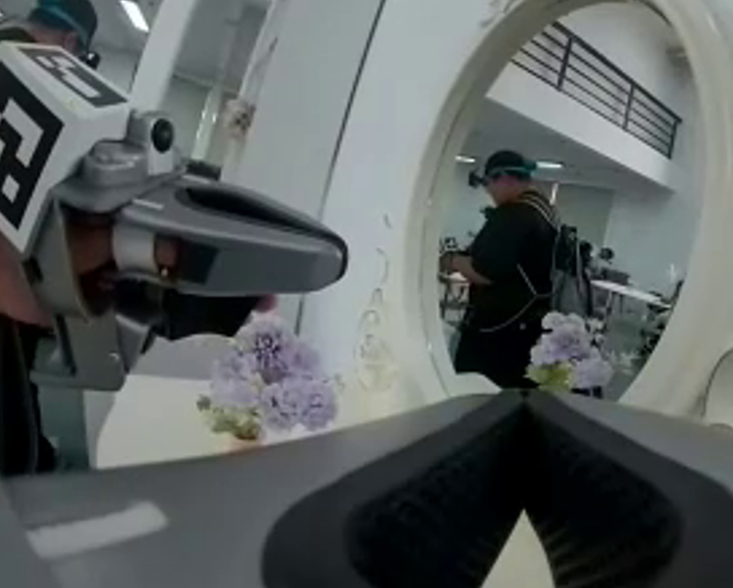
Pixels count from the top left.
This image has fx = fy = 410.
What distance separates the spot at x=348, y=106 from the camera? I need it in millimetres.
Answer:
about 1135 mm
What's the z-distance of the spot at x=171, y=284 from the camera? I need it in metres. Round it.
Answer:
about 0.20 m
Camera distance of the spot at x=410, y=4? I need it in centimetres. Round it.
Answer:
about 85 cm
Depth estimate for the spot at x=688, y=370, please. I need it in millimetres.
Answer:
about 232 mm
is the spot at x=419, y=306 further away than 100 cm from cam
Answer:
no
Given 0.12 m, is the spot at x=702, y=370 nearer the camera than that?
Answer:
no
